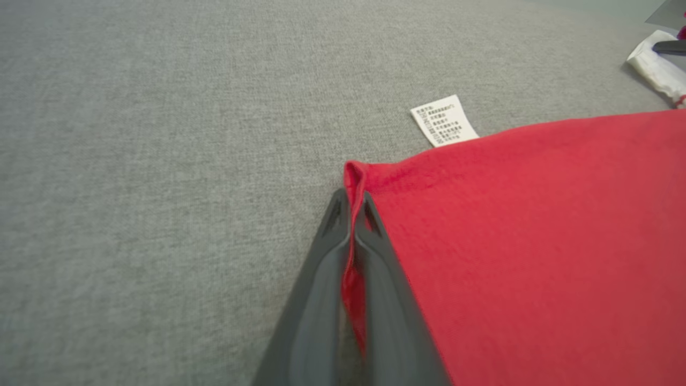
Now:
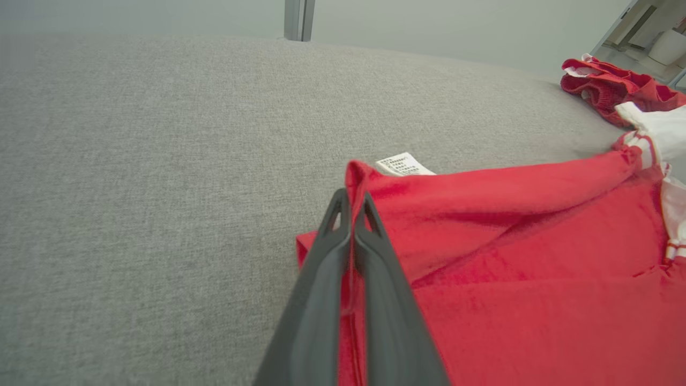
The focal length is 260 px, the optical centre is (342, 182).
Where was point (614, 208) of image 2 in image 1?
out of view
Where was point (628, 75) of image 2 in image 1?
out of view
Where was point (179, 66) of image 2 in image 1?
[140, 36]
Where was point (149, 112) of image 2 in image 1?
[82, 136]
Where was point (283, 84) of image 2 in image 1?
[315, 58]
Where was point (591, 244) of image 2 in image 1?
out of view
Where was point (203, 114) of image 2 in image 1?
[179, 133]
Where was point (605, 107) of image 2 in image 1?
out of view
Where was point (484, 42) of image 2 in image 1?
out of view
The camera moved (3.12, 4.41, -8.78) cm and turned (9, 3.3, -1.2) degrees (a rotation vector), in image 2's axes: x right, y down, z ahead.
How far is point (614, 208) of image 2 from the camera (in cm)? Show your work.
Same point in image 1: out of view, so can't triangulate
Depth by eye ≈ 21.3 cm
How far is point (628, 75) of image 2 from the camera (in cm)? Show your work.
Same point in image 1: out of view, so can't triangulate
Depth by eye ≈ 33.7 cm
